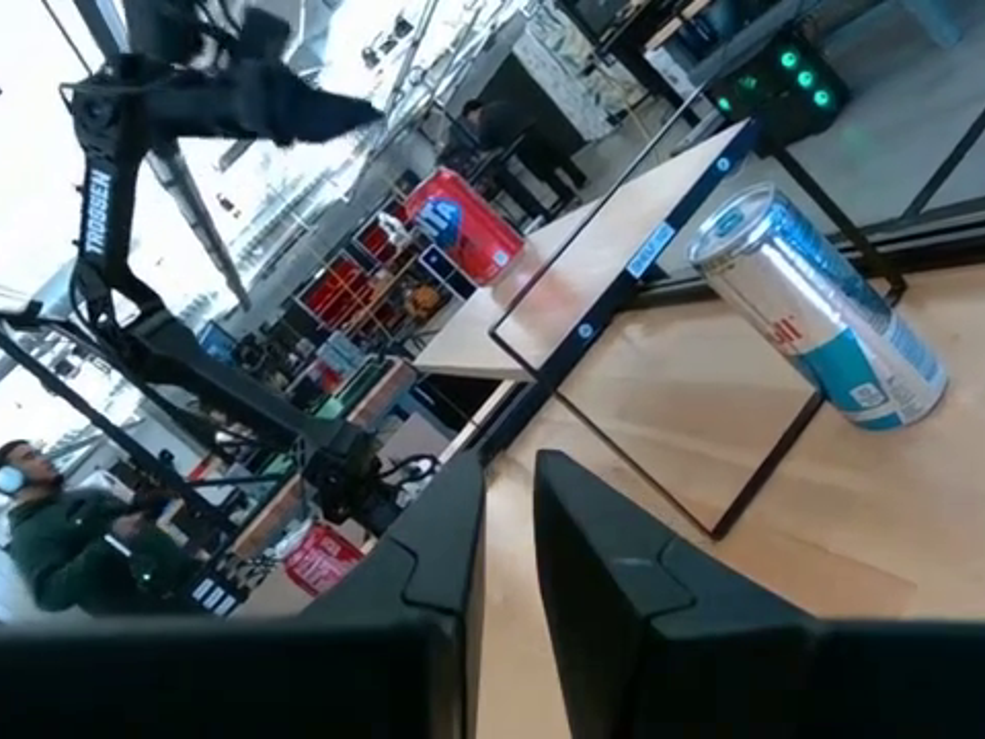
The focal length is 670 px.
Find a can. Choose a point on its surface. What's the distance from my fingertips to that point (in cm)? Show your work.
Where the fingertips would meet: pixel (516, 482), depth ~ 10.9 cm
Can: pixel (774, 267), depth ~ 30.7 cm
Forward = object depth - fingertip depth = 30.7 - 10.9 = 19.8 cm
Right of the fingertips ~ 13.9 cm
Down from the fingertips ~ -6.5 cm
Straight-line distance = sqrt(forward**2 + right**2 + down**2) = sqrt(19.8**2 + 13.9**2 + (-6.5)**2) = 25.0 cm
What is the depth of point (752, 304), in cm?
32.3
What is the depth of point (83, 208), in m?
0.665
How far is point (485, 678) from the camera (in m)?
0.466
